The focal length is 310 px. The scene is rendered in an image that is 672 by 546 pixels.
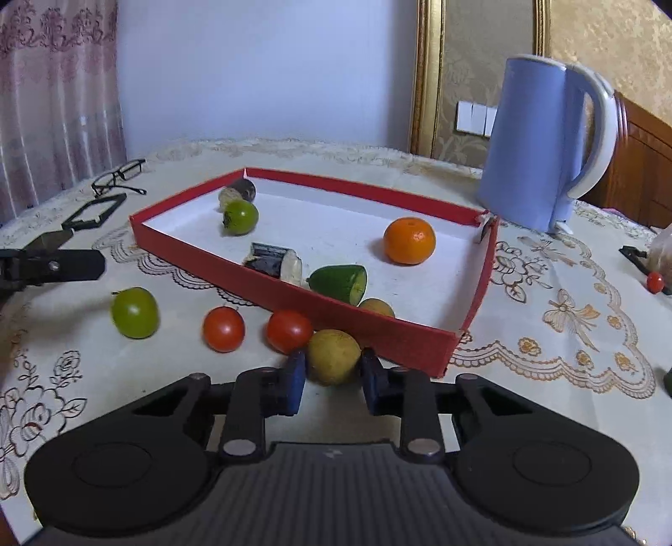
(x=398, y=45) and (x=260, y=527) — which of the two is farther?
(x=398, y=45)

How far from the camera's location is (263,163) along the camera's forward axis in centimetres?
53.0

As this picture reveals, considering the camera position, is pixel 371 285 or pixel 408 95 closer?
pixel 371 285

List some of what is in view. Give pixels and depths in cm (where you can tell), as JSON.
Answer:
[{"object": "worktop", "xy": [546, 336], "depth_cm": 18.9}, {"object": "yellowish-green round fruit", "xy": [333, 357], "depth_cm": 12.9}, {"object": "yellowish fruit", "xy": [377, 308]}, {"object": "orange", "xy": [410, 240], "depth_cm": 24.6}, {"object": "red tray", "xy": [378, 332], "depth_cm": 16.5}, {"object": "dark cut chunk", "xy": [238, 192]}]

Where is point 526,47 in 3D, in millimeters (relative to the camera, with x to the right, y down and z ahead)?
(567, -674, 588)

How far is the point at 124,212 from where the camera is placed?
369mm

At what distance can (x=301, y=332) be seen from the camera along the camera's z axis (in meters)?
0.173

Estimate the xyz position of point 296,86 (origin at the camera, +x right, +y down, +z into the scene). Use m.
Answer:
(-0.116, -0.636, 0.892)

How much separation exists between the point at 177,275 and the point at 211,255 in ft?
0.206

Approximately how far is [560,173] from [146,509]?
17.48 inches

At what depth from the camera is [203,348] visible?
0.181 metres

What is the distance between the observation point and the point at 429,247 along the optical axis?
0.247 m

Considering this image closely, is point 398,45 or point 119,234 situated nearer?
point 119,234

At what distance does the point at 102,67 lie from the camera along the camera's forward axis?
2.756 feet

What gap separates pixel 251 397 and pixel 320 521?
0.043 m

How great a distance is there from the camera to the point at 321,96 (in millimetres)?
899

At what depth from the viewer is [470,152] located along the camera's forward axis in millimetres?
815

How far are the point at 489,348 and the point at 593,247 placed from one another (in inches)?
12.03
